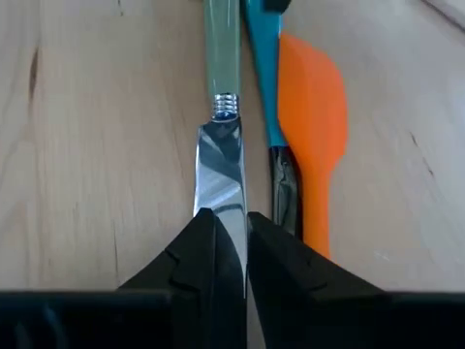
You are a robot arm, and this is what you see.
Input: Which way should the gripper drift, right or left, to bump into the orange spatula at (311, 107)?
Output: Right.
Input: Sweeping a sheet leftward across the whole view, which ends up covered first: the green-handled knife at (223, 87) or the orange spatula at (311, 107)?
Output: The orange spatula.
